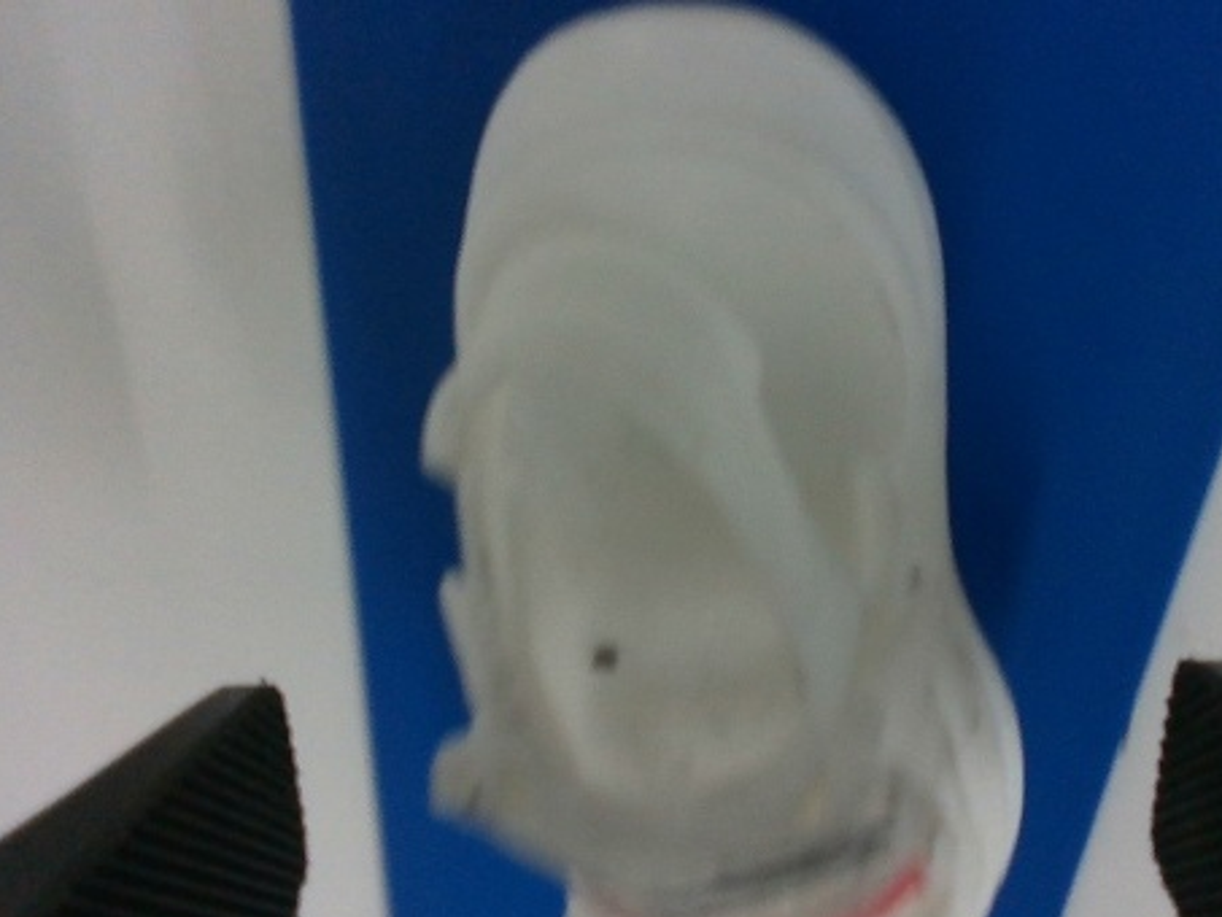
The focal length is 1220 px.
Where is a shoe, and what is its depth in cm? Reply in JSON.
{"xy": [713, 513], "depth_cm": 12.6}
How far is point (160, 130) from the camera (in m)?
0.13
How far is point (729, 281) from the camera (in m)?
0.12
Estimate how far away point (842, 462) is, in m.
0.13
